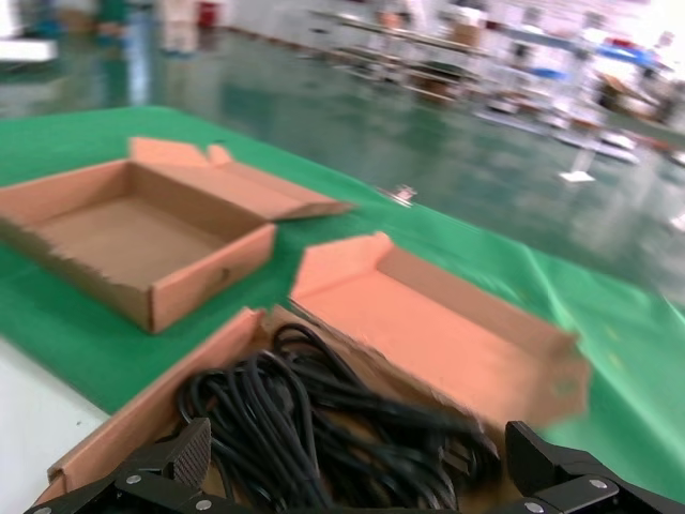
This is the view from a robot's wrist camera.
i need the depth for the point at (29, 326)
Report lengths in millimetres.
It's about 353mm away.
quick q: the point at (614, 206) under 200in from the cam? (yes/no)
yes
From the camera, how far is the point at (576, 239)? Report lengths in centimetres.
Roughly 233.6cm from the viewpoint.
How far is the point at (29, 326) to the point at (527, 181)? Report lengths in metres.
My estimate is 3.124m.
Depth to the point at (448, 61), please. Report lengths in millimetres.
Depth: 4420mm.
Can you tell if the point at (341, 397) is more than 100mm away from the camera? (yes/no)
yes
